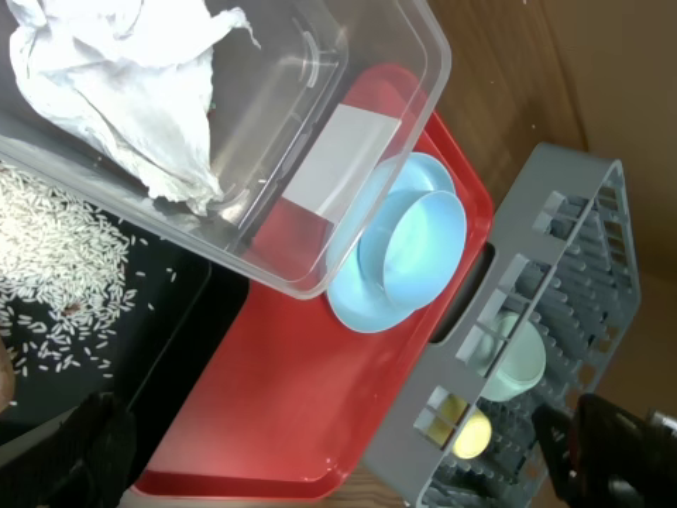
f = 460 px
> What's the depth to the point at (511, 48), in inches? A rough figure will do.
20
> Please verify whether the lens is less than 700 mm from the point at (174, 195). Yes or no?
Yes.
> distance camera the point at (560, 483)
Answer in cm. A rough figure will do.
43
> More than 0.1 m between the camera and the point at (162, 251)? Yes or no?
Yes.
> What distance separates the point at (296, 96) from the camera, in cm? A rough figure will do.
34
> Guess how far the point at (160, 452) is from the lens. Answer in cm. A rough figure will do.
37
